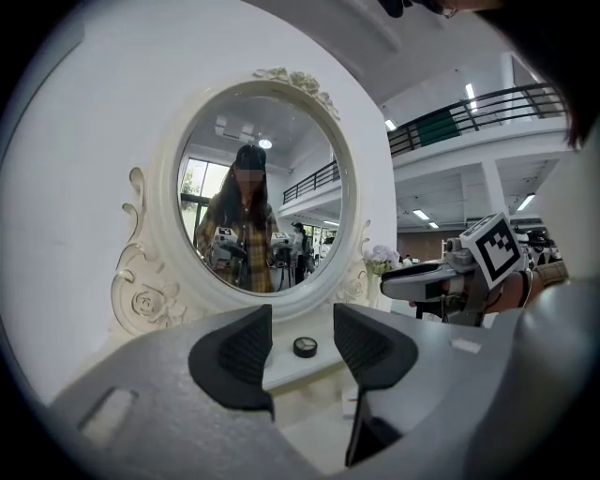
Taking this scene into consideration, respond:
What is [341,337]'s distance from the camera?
8.5 centimetres

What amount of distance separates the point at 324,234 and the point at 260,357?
14.39 inches

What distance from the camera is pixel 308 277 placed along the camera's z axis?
37.3cm

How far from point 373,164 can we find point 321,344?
2.233ft

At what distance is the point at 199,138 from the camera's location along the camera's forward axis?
22.7 cm

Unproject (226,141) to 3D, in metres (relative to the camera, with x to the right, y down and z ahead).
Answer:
(-0.175, -0.221, 0.267)

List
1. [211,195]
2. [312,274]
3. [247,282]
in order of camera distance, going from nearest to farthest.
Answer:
1. [211,195]
2. [247,282]
3. [312,274]

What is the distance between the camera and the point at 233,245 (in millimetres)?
281

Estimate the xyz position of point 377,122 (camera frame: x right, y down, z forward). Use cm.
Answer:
(45.5, -69.2, 65.6)

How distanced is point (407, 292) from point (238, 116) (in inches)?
19.45

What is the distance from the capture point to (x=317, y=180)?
0.410m

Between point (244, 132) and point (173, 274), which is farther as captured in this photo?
point (244, 132)

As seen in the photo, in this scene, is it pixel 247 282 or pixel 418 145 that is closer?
pixel 247 282

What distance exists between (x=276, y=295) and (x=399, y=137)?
11.809ft

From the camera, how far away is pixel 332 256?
418 mm

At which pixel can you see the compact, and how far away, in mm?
[305,348], 236 mm

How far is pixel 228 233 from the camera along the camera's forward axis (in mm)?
275

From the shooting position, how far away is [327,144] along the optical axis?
1.399 ft
